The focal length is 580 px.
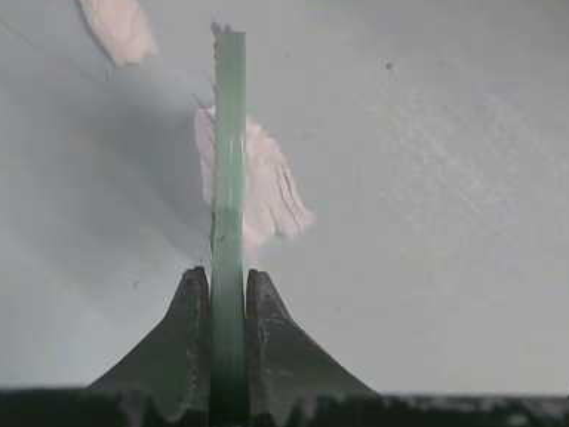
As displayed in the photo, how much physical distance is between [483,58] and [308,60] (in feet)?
0.383

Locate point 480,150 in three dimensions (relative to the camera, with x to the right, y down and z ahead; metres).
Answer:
(0.130, -0.042, 0.395)

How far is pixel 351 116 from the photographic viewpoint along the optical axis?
38.0 cm

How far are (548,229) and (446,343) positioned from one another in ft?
0.341

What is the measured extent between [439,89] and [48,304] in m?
0.290

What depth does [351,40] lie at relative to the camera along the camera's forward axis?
37.6 cm

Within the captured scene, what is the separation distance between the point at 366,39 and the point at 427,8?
45mm

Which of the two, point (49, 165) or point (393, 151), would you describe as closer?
point (49, 165)

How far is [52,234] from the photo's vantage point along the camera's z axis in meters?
0.359

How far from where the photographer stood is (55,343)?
36.5 cm

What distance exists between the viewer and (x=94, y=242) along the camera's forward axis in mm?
363

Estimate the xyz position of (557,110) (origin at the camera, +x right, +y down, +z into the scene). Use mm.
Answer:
(182, -69, 400)

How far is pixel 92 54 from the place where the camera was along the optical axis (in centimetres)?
35.3

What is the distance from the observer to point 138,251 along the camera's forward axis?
36.8 centimetres

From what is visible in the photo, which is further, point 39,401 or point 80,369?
point 80,369

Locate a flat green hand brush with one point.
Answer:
[230,163]

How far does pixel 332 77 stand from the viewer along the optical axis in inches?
14.82

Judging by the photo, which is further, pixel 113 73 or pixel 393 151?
pixel 393 151
